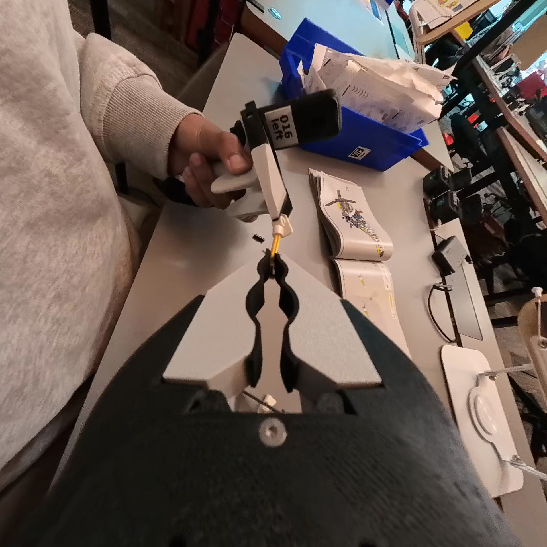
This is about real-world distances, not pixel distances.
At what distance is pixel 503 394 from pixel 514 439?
0.252 ft

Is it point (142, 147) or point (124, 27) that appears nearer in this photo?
point (142, 147)

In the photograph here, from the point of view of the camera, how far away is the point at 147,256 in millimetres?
247

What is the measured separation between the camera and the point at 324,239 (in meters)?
0.390

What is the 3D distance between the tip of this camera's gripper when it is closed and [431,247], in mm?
561

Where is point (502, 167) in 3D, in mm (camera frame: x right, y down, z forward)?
(1732, -798, 1736)

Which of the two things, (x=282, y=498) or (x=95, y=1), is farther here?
(x=95, y=1)

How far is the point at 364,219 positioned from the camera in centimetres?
43.0

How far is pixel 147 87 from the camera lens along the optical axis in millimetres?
233

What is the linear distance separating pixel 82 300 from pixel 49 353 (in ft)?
0.131

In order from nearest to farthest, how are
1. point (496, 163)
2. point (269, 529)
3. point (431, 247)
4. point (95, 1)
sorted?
1. point (269, 529)
2. point (95, 1)
3. point (431, 247)
4. point (496, 163)

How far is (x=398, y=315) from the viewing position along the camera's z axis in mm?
410

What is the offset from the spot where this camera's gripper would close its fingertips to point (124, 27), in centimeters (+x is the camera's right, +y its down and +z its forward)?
(-82.0, -134.2, 111.4)

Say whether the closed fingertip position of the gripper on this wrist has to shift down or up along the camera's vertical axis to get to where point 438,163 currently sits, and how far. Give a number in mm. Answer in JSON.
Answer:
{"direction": "up", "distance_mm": 334}

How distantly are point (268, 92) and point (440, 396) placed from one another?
2.122ft

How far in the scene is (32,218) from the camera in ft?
0.446

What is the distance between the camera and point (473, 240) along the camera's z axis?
7.137ft

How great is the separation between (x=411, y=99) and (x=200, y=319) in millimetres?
538

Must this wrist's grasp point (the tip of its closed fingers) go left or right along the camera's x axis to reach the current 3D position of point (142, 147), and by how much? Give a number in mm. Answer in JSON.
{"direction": "left", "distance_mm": 136}

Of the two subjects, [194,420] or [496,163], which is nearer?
[194,420]

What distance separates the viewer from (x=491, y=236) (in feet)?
6.690

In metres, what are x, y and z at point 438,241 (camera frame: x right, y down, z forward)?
(0.424, -0.083, 0.590)

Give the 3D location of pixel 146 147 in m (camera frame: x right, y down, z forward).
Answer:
(-0.132, -0.130, 0.237)

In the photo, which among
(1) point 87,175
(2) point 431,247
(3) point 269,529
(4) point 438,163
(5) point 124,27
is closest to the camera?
(3) point 269,529

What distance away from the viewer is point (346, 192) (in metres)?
0.455

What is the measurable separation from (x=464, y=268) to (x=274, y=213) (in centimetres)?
66.8

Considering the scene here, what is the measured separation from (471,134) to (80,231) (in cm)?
327.4
